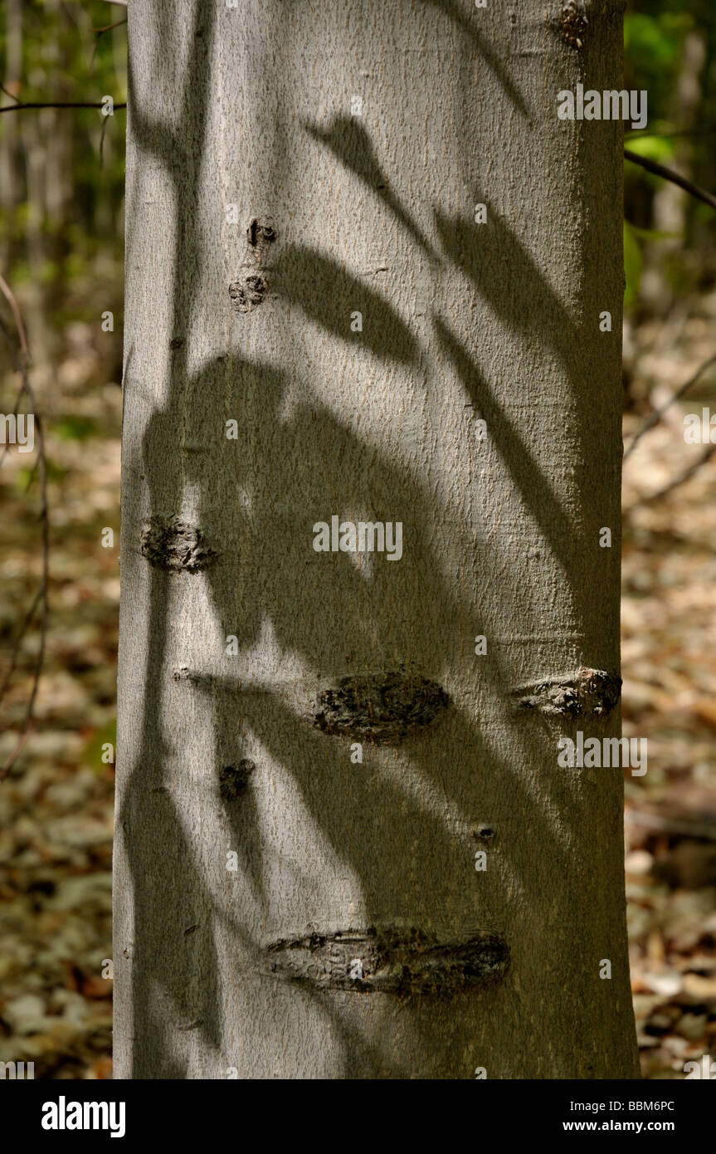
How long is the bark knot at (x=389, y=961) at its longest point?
Maybe 16.0 centimeters.
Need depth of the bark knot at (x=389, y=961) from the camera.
Depth: 87.3 centimeters.
